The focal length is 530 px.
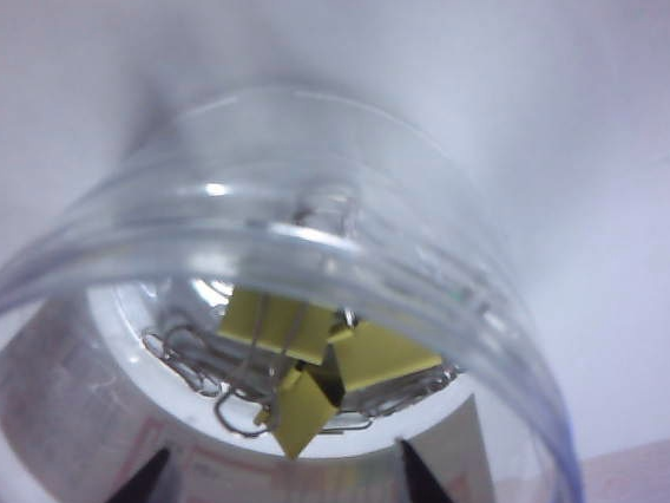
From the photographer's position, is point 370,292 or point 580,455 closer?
point 370,292

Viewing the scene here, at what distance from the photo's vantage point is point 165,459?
0.299 ft

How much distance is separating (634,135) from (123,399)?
5.50 inches

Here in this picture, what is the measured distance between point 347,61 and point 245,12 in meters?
0.022

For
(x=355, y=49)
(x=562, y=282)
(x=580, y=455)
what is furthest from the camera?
(x=580, y=455)

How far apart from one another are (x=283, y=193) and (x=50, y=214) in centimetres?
5.9

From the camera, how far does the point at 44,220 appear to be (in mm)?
132

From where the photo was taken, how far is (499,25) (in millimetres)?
101

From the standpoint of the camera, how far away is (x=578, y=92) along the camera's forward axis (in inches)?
4.17

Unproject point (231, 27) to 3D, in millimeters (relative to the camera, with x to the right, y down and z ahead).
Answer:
(-20, -44, 105)

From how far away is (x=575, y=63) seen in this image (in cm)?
10.3

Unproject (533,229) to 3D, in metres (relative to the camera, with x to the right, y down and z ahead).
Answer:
(0.045, -0.005, 0.121)

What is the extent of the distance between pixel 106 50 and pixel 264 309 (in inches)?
2.48

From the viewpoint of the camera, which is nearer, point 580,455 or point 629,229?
point 629,229

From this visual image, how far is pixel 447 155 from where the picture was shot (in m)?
0.114

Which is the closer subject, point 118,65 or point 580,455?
point 118,65

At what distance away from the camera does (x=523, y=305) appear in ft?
0.432

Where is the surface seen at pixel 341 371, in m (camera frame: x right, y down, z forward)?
(0.002, 0.028, 0.126)

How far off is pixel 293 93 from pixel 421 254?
0.046 m

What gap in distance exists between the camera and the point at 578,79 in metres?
0.105

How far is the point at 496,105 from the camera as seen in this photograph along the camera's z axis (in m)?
0.108

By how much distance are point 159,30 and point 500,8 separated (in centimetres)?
6.6

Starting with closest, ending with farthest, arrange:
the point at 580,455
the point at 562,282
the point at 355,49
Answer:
the point at 355,49 < the point at 562,282 < the point at 580,455
